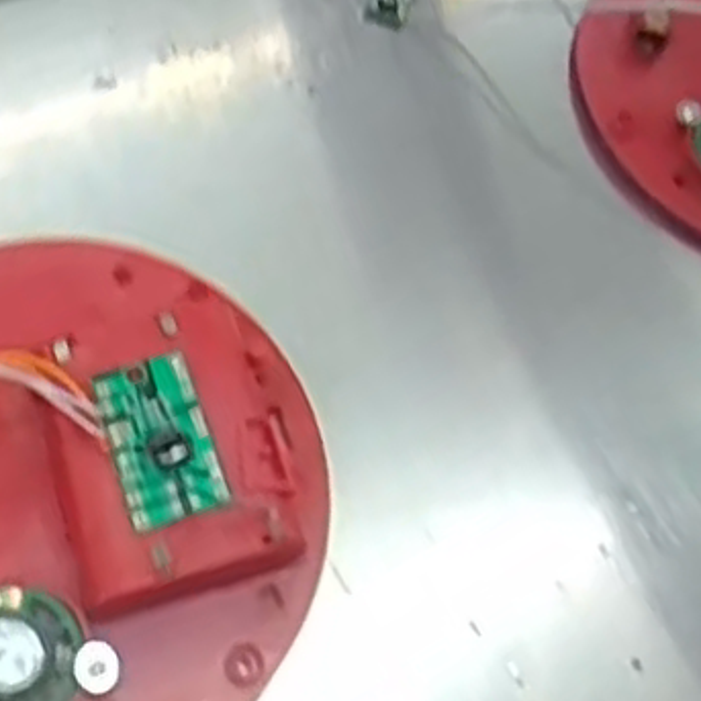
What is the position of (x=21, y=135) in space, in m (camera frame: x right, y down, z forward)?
(-0.088, -0.057, 0.309)

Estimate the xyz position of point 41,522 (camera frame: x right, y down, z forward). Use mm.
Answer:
(-68, 38, 265)

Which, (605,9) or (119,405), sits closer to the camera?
(119,405)

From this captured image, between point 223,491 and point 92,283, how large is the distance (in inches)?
2.68

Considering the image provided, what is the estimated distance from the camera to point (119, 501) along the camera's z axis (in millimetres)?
249

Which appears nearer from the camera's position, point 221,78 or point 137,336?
point 137,336

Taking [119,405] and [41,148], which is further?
[41,148]

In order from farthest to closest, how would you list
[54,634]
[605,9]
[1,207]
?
[605,9] > [1,207] > [54,634]

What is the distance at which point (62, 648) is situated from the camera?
24.7cm

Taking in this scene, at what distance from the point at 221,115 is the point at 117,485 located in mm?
118

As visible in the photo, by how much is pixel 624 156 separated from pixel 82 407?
0.167 metres

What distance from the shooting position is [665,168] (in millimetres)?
329

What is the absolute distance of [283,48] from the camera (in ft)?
1.097

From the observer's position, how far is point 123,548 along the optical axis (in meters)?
0.247

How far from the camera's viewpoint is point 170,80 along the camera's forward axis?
32.5 centimetres

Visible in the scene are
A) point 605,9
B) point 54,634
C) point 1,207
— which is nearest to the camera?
point 54,634

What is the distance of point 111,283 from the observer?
0.948ft

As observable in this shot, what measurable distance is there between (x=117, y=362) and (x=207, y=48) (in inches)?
4.50

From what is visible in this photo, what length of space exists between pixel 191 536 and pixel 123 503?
15 mm

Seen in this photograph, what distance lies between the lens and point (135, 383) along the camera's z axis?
0.853ft

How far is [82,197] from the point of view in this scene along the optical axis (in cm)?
30.5

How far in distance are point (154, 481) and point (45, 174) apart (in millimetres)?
98

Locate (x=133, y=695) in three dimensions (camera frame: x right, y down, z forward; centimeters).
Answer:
(-4.5, 7.0, 25.2)
